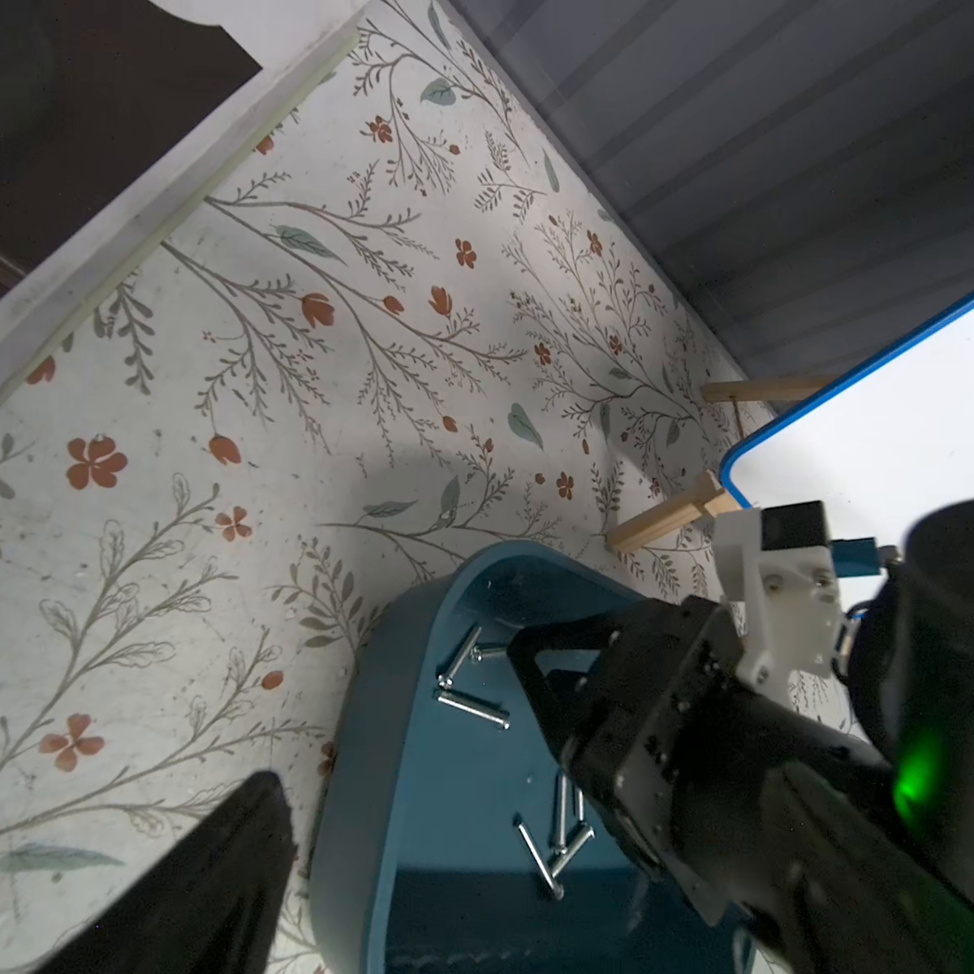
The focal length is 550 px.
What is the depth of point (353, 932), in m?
0.15
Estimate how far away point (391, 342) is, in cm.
26.2
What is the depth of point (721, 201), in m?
0.46
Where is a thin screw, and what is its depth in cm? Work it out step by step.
Position in the image: (519, 826)
Opposite edges: (516, 815), (560, 899)
Apparent size = sqrt((560 - 516)**2 + (899 - 815)**2) = 95 px
True size ~ 4.5 cm
Depth = focal length * true size / apparent size = 550 * 4.5 / 95 = 26.1 cm
